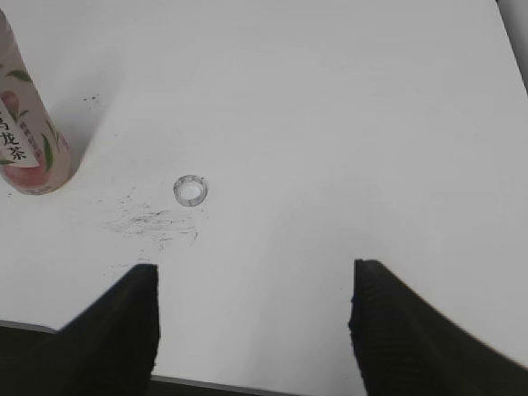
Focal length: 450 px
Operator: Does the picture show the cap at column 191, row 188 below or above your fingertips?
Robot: above
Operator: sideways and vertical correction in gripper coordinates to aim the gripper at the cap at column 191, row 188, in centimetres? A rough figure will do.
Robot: left 6, down 10
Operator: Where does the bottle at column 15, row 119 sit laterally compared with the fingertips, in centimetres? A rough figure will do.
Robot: left 19
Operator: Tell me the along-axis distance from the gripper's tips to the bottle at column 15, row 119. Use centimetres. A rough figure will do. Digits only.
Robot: 26
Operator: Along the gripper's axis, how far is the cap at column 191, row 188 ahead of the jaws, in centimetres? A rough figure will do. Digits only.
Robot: 30
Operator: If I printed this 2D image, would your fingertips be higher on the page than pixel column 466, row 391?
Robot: yes
